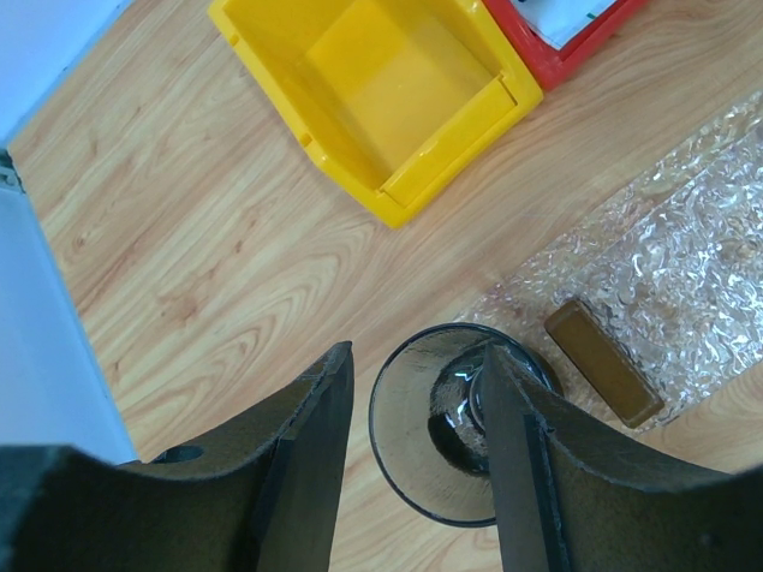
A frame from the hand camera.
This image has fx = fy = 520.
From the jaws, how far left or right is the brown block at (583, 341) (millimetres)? right 72
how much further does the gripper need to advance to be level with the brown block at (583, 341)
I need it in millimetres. 46
